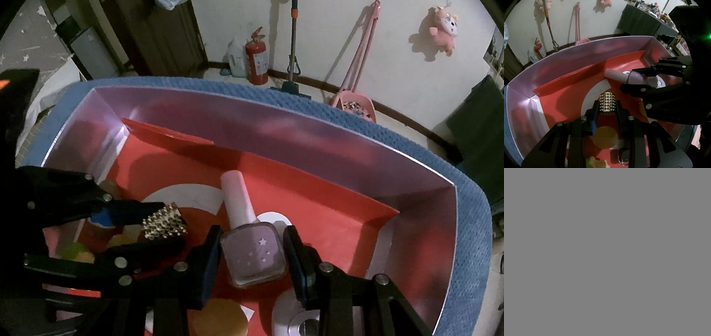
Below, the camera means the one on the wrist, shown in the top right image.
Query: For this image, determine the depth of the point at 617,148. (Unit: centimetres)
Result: 10.3
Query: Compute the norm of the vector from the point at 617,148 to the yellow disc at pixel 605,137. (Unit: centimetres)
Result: 4.1
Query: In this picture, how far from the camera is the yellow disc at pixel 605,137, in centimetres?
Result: 9.7
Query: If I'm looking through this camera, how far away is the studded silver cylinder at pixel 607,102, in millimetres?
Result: 111
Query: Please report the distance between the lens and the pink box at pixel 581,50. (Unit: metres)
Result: 0.101
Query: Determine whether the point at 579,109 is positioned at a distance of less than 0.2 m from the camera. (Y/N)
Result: Y.
